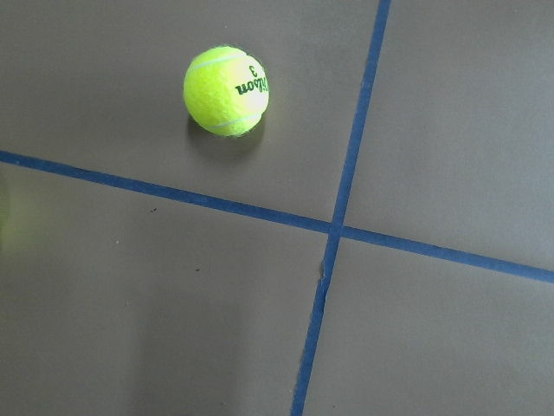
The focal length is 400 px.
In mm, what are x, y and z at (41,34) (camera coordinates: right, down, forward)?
(-216, -157, 364)

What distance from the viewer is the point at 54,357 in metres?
0.347

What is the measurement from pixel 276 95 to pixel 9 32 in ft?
0.827

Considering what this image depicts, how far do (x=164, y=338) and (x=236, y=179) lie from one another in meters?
0.151

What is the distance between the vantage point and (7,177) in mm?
357

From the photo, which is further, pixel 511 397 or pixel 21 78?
pixel 21 78

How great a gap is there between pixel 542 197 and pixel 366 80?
7.27 inches

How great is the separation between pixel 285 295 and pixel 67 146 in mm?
234

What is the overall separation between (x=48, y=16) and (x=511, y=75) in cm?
42.1

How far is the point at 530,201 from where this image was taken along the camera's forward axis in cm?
34.9

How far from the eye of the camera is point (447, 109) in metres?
0.354

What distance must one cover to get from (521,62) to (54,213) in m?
0.436

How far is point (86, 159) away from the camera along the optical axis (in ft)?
1.170

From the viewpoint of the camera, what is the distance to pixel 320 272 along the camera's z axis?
348mm

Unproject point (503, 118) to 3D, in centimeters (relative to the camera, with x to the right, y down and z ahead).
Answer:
(19.9, -7.8, 35.3)

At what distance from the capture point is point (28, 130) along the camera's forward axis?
359mm

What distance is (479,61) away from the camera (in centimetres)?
35.6

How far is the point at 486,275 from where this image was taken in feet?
1.134

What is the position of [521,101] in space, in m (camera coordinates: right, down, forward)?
(0.216, -0.093, 0.354)
